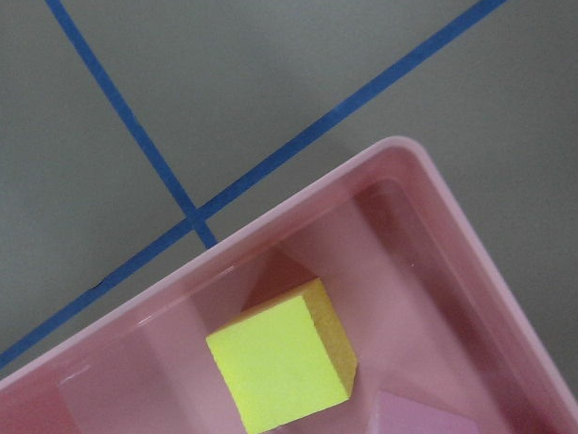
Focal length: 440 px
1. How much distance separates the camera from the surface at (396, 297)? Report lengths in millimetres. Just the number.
284
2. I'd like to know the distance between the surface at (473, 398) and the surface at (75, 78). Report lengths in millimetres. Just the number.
358
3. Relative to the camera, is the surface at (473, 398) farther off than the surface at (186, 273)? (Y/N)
Y.
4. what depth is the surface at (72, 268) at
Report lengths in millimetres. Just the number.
337
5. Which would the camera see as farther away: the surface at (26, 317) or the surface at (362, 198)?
surface at (26, 317)
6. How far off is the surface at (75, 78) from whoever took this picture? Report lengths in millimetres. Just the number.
327
